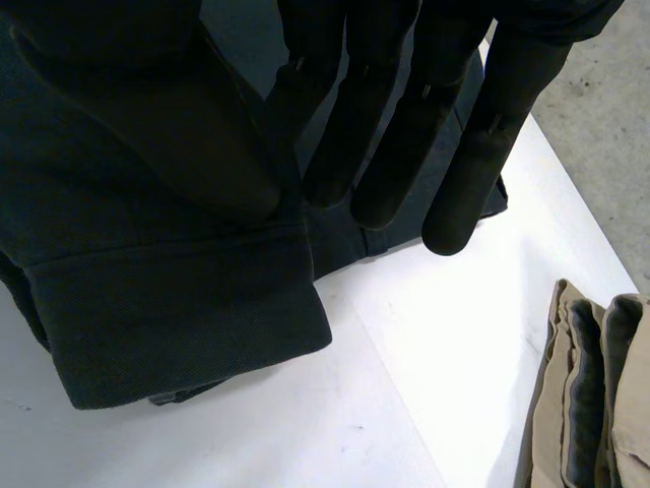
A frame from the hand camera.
distance from pixel [313, 360] to pixel [606, 435] (millimetres) ... 214
camera proximity pixel [313, 360] vs pixel [606, 435] ... pixel [313, 360]
pixel [402, 245] observed depth (millimetres) ... 261
pixel [443, 440] camera range (millimetres) ... 208
d(pixel [478, 453], pixel [561, 215]) (millimetres) ... 366
distance to pixel [561, 215] minus distance to pixel [478, 453] (millimetres) ... 264
distance from pixel [443, 440] to pixel [367, 452] (millimetres) ... 54
depth reading for pixel [367, 452] (millimetres) ... 177
